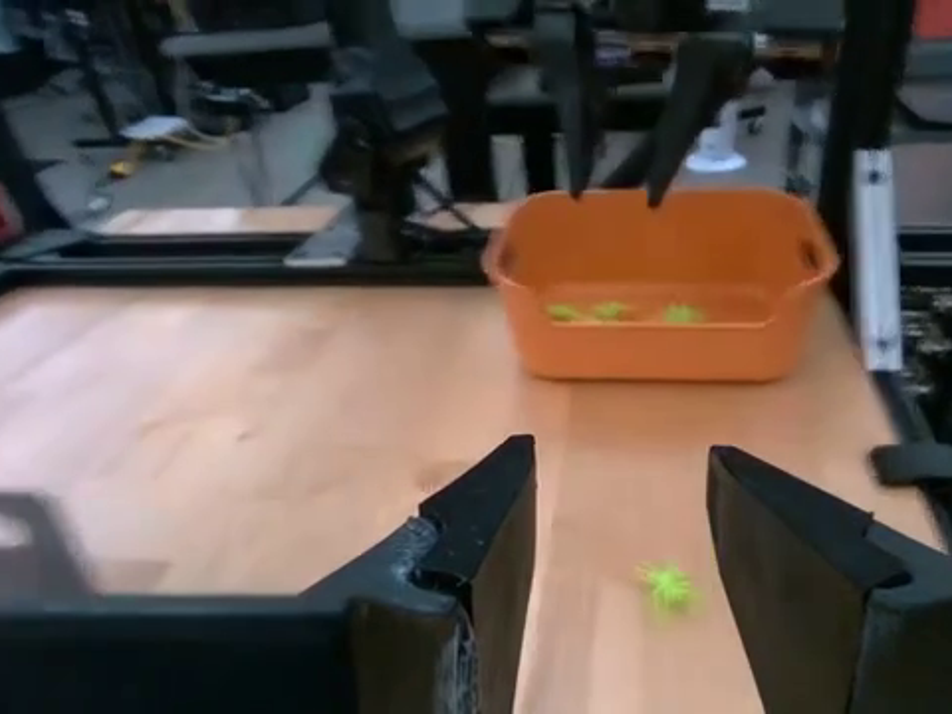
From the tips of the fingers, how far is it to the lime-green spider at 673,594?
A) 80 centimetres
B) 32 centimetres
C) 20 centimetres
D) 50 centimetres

C

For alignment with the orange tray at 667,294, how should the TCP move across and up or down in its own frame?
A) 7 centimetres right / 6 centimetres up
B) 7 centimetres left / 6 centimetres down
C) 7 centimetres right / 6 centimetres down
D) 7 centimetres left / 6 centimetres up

C

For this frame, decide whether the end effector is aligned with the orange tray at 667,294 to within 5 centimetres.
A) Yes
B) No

B

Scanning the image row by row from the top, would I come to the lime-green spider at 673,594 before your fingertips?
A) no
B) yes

A

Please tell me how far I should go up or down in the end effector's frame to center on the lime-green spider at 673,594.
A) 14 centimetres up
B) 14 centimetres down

B

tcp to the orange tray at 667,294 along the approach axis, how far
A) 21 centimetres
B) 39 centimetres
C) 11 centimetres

B

